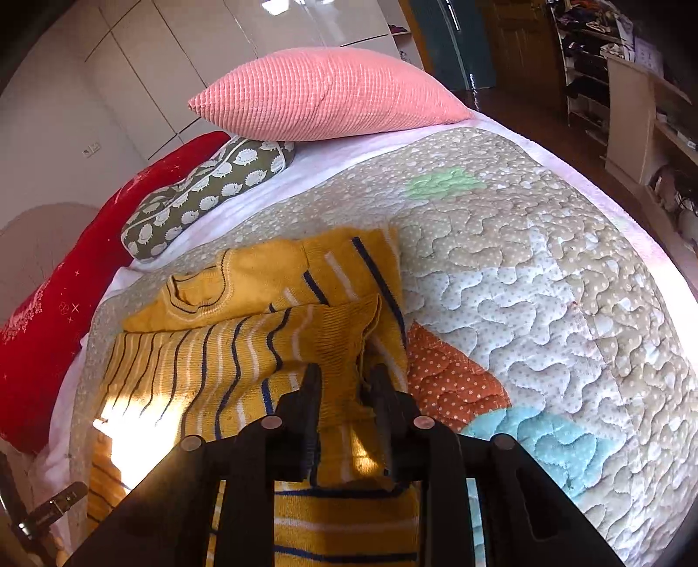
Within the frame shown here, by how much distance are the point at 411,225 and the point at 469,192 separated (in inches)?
2.84

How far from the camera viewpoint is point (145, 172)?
2.352 ft

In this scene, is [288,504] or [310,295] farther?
[310,295]

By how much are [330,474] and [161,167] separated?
103.4 cm

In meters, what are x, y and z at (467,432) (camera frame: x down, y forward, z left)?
(0.070, 0.119, -0.066)

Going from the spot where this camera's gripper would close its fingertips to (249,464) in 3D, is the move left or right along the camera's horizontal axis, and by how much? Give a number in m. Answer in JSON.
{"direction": "left", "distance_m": 0.026}

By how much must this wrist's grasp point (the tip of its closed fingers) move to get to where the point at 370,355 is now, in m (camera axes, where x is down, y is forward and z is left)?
(-0.006, 0.017, -0.014)

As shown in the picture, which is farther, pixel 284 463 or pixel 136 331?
pixel 136 331

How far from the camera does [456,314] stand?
159 mm

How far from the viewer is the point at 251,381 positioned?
16.7 centimetres

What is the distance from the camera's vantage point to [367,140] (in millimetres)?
402

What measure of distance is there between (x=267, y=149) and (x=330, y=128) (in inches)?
5.65

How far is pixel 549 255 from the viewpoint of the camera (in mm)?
144

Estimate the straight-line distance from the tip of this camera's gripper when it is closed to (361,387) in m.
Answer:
0.011

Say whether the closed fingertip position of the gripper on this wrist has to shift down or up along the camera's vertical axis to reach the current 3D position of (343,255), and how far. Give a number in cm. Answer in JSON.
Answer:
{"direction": "up", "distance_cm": 6.8}

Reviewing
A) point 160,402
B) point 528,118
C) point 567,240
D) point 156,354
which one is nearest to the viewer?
point 567,240

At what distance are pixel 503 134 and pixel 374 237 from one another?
27.3 centimetres

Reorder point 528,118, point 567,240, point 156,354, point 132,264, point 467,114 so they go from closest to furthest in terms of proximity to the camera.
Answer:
point 567,240 < point 156,354 < point 467,114 < point 132,264 < point 528,118

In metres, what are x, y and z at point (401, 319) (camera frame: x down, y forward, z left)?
(0.011, 0.159, -0.034)

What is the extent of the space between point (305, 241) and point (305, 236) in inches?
2.38

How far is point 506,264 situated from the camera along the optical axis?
0.521ft

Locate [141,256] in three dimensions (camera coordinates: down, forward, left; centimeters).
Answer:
(-9.3, 44.1, 42.6)

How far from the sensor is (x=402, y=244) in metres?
0.203

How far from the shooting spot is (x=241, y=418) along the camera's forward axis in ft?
0.492

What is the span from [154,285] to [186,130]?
1904 mm

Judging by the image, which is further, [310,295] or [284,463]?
[310,295]

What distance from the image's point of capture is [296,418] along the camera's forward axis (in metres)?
0.082
